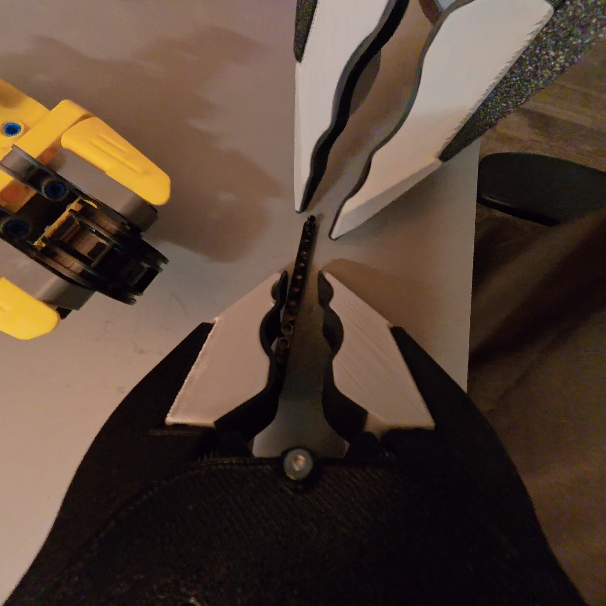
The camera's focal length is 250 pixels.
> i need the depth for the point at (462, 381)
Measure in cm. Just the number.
15.1
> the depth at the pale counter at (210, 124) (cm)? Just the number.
17.3
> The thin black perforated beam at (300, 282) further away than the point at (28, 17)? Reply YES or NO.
NO.
